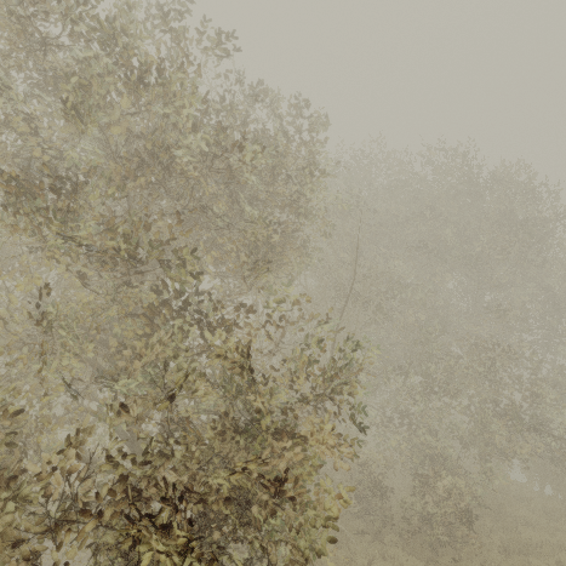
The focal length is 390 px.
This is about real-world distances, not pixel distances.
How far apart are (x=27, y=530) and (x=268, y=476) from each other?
2681 millimetres

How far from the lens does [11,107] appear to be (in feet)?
16.4

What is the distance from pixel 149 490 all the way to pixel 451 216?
1659 centimetres

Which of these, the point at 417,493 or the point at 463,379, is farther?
the point at 463,379

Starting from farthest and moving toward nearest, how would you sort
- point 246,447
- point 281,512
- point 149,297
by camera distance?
point 246,447
point 281,512
point 149,297

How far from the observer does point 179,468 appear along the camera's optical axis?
505 cm

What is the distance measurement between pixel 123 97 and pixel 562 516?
1956cm

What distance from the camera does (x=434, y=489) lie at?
40.3ft

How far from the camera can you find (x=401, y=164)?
1836 centimetres

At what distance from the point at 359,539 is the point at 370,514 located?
35.6 inches

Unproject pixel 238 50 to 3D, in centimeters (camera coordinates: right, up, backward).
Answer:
(-74, 393, -631)

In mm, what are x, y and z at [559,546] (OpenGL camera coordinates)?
(9133, -8607, -13003)

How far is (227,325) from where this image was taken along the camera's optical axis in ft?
18.3

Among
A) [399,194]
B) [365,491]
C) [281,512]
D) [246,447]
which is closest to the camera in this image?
[281,512]

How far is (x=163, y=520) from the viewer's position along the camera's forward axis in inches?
140

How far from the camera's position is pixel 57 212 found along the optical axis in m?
5.50

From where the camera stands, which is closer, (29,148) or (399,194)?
(29,148)

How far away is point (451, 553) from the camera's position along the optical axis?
1227 cm

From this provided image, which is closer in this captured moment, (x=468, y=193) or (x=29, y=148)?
(x=29, y=148)

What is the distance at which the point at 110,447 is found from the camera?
15.3 ft

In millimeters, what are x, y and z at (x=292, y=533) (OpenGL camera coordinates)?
(146, -3301, -5362)

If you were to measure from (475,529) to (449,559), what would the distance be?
2970 millimetres

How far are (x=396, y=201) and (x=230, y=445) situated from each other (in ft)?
47.5
